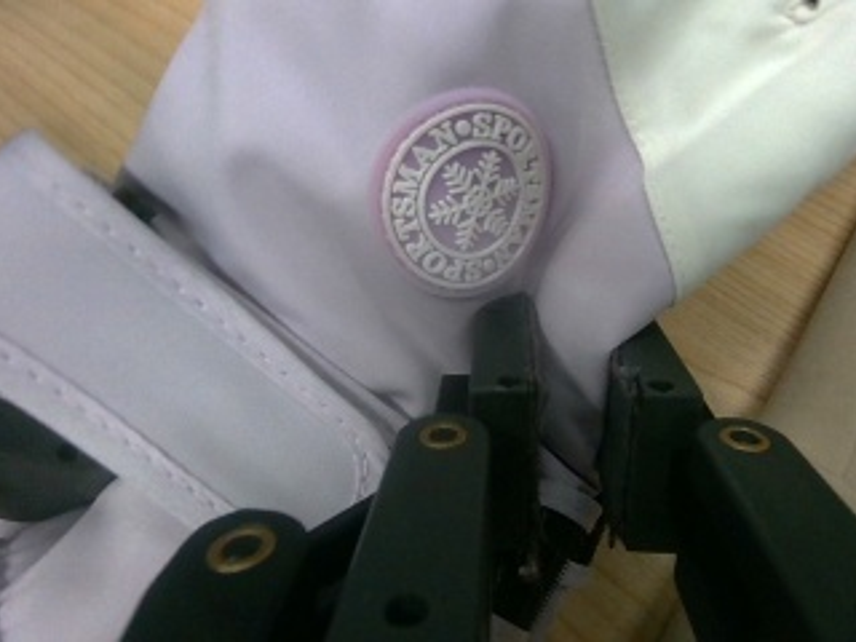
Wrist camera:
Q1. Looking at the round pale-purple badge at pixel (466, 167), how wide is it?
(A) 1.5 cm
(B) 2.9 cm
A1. B

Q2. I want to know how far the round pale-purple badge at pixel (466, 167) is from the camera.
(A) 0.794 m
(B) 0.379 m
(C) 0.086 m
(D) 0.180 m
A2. C

